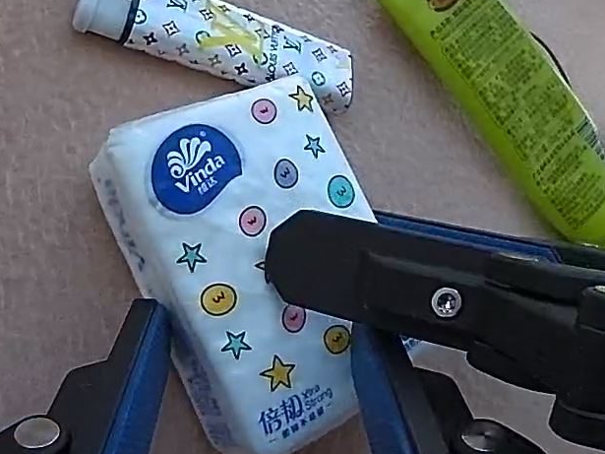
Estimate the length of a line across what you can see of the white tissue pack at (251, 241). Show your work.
Physical span ≈ 7.5 cm
Edges: (188, 105), (337, 426)
Span in pixels = √((337 − 188)² + (426 − 105)²) = 354 px
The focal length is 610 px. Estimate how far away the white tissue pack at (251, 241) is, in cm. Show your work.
Depth = focal length × physical span / span in pixels = 610 × 7.5 / 354 = 12.9 cm
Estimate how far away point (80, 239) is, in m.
0.134
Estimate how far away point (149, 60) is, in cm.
16.0
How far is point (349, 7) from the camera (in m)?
0.205
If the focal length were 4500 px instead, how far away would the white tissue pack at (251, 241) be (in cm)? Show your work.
Depth = focal length × physical span / span in pixels = 4500 × 7.5 / 354 = 95.3 cm
